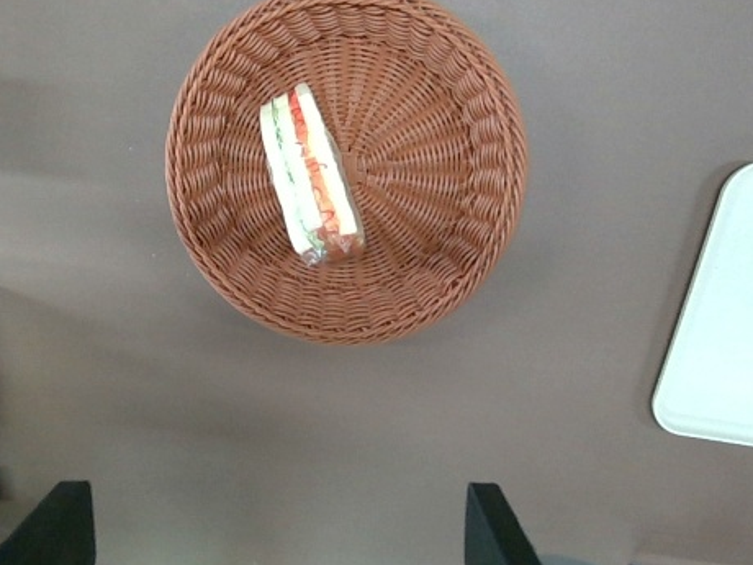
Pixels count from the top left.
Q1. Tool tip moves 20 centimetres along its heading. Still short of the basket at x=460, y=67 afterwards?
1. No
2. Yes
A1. 2. Yes

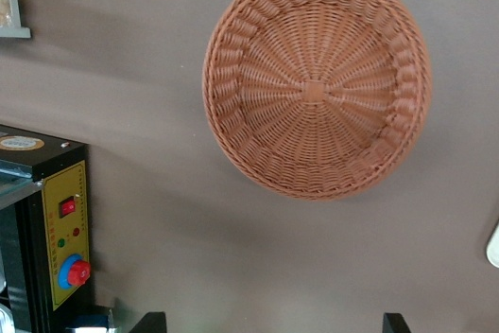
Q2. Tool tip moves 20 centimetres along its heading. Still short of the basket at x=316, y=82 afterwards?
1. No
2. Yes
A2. 2. Yes

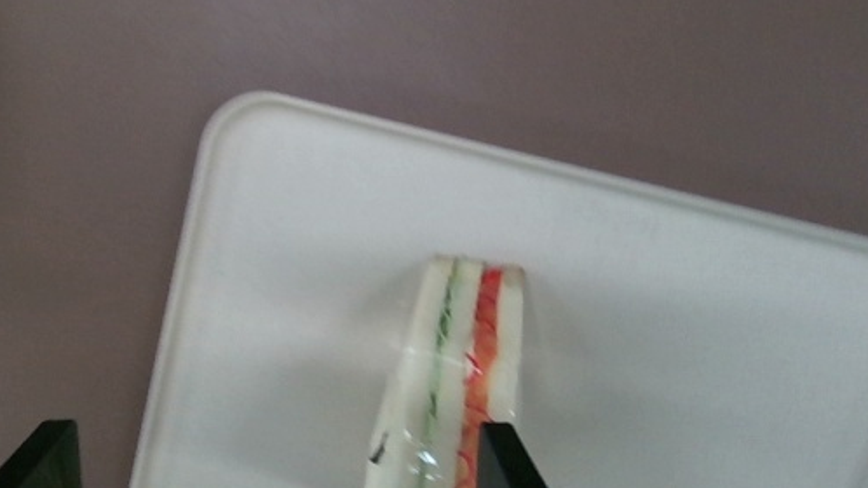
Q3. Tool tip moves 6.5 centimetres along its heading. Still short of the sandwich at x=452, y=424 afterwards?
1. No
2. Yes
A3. 2. Yes

